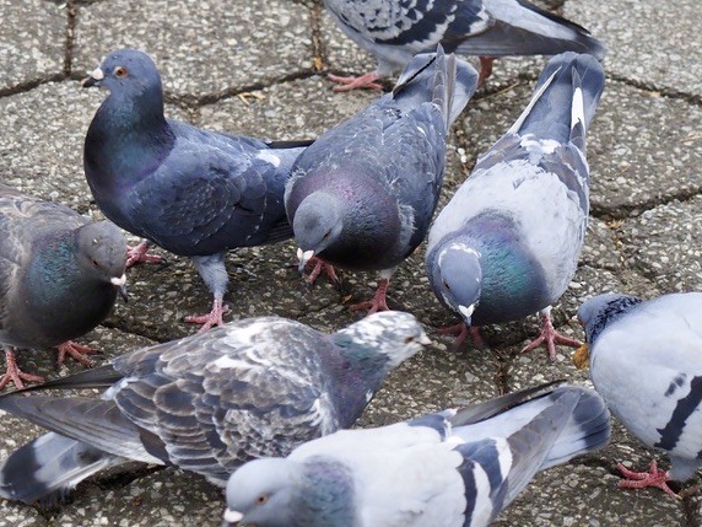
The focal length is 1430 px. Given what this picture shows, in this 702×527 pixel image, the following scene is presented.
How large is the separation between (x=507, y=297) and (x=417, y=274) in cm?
61

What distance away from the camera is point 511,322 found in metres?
4.09

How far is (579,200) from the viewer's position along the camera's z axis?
402cm

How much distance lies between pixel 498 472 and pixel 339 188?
1.01 m

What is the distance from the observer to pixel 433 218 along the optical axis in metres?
4.27

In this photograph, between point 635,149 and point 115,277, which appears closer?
point 115,277

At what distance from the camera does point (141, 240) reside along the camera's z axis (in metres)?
4.45

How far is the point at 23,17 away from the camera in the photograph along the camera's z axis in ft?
16.5

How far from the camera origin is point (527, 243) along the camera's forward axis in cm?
382

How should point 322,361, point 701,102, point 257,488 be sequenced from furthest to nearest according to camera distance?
point 701,102, point 322,361, point 257,488

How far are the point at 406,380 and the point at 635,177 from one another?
1.19 meters

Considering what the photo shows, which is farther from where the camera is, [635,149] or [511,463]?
[635,149]

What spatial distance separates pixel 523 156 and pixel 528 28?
71 centimetres

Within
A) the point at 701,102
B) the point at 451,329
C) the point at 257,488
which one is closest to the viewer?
the point at 257,488

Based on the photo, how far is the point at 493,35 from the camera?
4.68 metres

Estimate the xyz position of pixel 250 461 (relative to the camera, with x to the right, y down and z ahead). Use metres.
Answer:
(-0.23, 0.45, 3.21)

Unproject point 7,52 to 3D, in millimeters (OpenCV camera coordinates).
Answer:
(-1188, -732, 4896)

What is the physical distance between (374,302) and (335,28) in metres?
1.46

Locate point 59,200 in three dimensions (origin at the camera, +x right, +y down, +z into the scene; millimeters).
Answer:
(-912, -196, 4423)

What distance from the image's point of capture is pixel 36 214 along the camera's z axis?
3.82 m

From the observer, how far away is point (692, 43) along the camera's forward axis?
17.0 feet

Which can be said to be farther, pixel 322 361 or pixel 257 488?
pixel 322 361

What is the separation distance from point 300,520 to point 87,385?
0.85m
